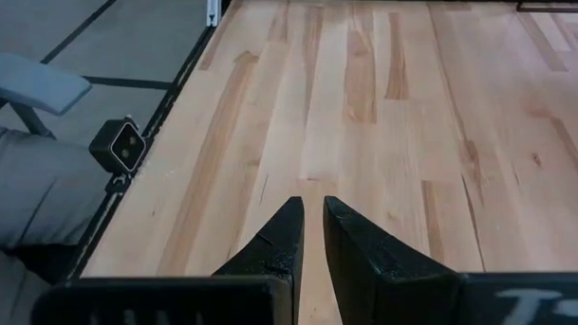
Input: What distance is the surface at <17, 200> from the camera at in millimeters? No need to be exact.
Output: It's roughly 568 mm from the lens.
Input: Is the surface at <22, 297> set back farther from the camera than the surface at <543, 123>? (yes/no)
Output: yes
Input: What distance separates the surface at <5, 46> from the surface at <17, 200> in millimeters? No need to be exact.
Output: ~2269 mm
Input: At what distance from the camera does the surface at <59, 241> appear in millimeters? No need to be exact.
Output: The depth is 603 mm.
